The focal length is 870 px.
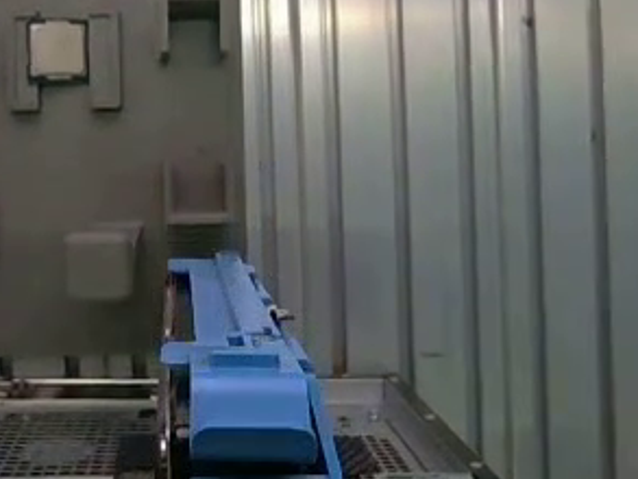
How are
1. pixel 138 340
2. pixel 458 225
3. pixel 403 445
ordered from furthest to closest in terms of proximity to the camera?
pixel 458 225 > pixel 138 340 > pixel 403 445

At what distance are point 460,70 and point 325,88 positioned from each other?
0.08 metres

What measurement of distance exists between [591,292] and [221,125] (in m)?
0.24

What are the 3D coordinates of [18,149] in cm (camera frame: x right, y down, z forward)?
(-17.4, -5.2, 48.2)

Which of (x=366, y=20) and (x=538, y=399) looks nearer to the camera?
(x=366, y=20)

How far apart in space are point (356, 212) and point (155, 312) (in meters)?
0.13

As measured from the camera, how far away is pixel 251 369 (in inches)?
5.63

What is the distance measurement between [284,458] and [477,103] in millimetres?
432

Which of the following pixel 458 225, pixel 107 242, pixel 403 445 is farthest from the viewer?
pixel 458 225

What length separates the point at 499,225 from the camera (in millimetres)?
544

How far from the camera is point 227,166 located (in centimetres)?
49.3

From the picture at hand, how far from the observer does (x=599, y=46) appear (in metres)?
0.55

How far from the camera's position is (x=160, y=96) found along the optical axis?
19.38 inches

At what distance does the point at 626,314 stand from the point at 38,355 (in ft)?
1.16

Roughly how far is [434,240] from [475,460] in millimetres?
172

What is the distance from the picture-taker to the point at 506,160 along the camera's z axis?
54.1 centimetres

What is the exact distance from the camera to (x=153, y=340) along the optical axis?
0.51 meters

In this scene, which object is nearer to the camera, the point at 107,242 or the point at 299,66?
the point at 107,242

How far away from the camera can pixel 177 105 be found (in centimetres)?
49.5

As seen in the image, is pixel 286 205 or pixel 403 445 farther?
pixel 286 205

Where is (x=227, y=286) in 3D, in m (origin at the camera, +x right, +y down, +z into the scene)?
(-0.023, 0.011, 0.216)

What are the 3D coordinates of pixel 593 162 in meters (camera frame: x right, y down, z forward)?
(0.163, -0.048, 0.550)

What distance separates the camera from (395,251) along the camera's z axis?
0.54 m
